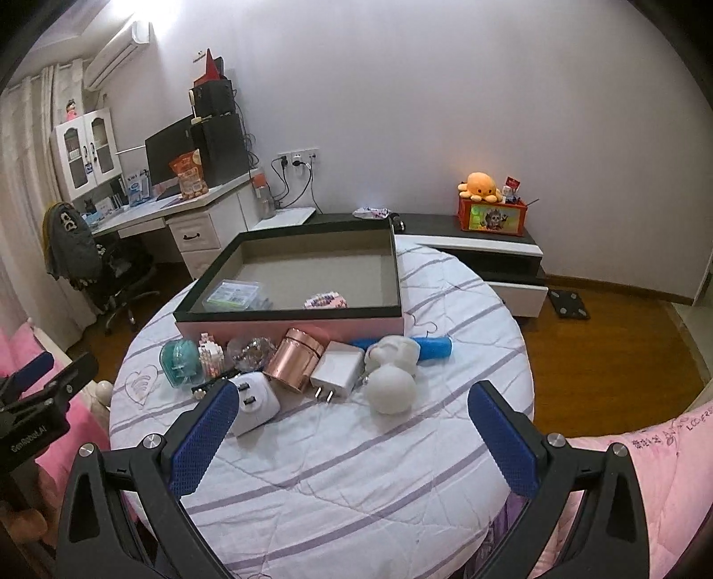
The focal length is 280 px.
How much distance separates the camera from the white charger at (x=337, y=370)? 260 mm
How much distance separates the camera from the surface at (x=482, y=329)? 302 mm
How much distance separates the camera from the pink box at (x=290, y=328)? 290 mm
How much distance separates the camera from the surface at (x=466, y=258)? 1135 mm
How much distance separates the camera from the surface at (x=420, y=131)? 1146 mm
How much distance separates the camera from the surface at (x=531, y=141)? 1005 mm
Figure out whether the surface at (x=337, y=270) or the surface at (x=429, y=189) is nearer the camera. the surface at (x=337, y=270)
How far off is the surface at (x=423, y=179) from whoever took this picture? 1303 mm
